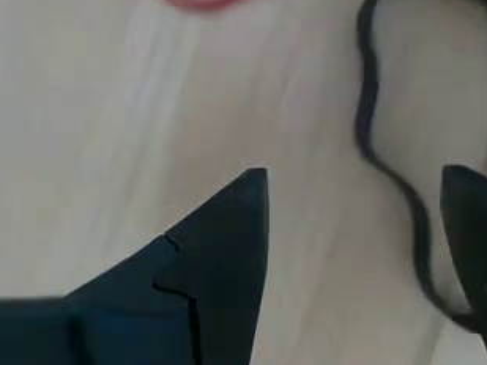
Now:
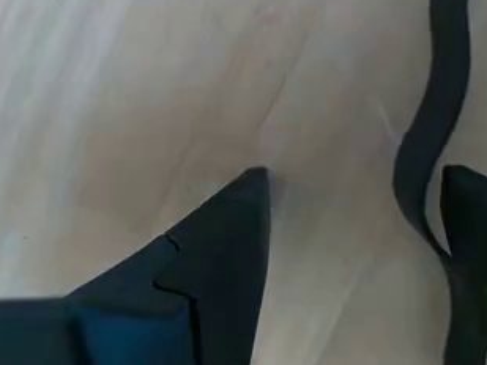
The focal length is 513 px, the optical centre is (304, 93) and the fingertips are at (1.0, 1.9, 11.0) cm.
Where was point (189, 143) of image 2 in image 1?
[233, 137]
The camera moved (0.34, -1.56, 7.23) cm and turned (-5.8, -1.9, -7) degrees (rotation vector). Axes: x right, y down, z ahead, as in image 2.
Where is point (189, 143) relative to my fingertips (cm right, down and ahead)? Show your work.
Match in image 1: (233, 137)
Lens distortion: small
Corrected for the turn = (233, 137) rotated by (5.8, 1.9, 7) degrees = (249, 77)
Disparity in y = 77 - 143 = -66 px
Pixels from centre = 77 - 93 = -16 px
Depth = (focal length * move down - pixels from centre * move ahead) / disparity = (513 * (-1.56) - (-16) * 7.23) / (-66) = (-800.28 - (-115.68)) / (-66) = -684.6 / (-66) = 10.4 cm
Right of the camera = (x - centre x) * depth / focal length = (189 - 304) * 10.4 / 513 = -2.3 cm
Down from the camera = (y - centre y) * depth / focal length = (143 - 93) * 10.4 / 513 = 1.0 cm
From the fingertips = (right, down, depth) - fingertips = (-2.3, 1.0, 10.4) - (1.0, 1.9, 11.0) = (-3.3, -0.9, -0.6) cm
Between the fingers? maybe
